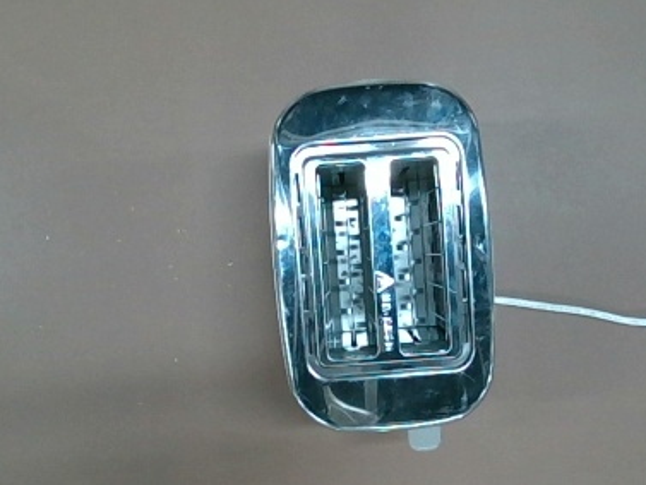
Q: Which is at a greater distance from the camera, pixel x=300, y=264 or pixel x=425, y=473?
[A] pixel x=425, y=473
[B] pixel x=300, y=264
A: A
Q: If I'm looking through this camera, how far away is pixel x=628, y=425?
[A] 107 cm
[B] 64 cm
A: B
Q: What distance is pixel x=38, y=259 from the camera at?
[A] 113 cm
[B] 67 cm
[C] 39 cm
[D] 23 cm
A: B
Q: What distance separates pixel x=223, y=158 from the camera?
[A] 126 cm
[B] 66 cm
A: B
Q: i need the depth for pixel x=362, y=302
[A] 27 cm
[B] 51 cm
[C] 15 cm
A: B
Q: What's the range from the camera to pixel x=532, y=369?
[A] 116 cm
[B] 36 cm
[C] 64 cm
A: C
